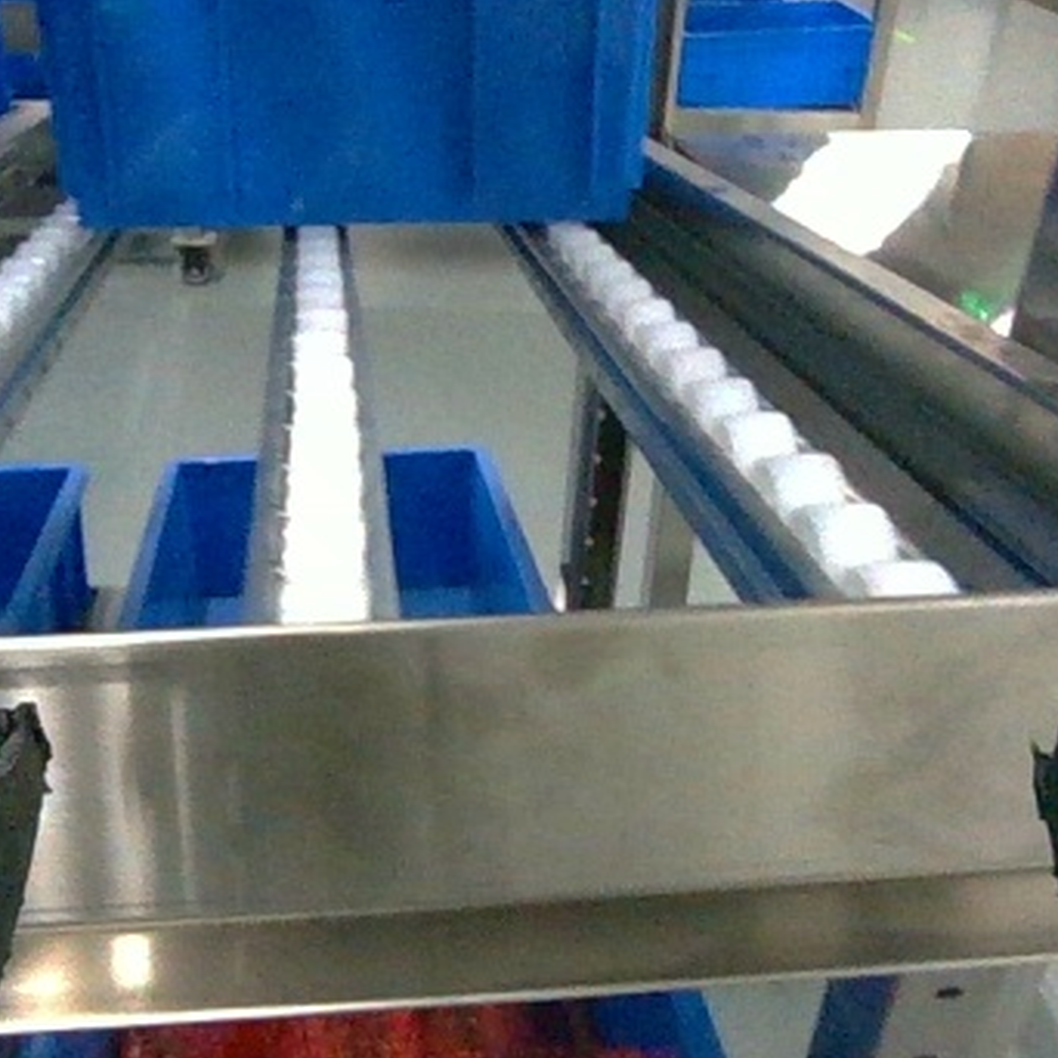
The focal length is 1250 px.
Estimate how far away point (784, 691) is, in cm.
25.5
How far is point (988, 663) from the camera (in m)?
0.256
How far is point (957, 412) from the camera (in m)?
0.405
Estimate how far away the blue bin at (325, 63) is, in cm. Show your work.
True size ≈ 31.8 cm
Edges: (48, 65), (649, 61)
Size in pixels = √((649 - 48)² + (65 - 61)²) = 601 px
Distance from the camera = focal length · true size / size in pixels = 1250 · 31.8 / 601 = 66.1 cm
